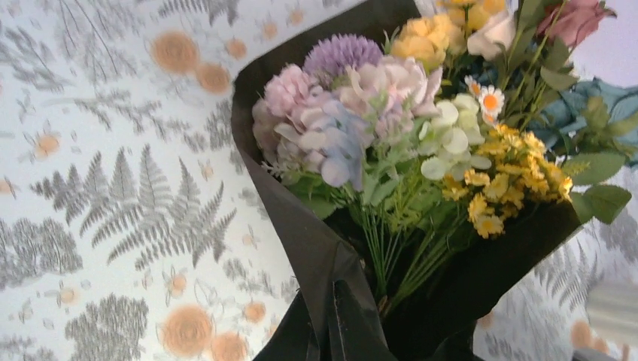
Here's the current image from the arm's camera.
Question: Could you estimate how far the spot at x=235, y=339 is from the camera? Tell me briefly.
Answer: Somewhere near 11 inches.

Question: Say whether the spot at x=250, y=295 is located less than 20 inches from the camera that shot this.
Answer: Yes.

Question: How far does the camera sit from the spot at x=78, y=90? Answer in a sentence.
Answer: I'd say 11 inches.

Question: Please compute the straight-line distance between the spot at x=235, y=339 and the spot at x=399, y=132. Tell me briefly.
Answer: Roughly 9 inches.

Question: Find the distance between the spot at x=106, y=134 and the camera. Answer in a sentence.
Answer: The camera is 11 inches from the spot at x=106, y=134.

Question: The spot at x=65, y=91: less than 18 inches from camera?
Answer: Yes.

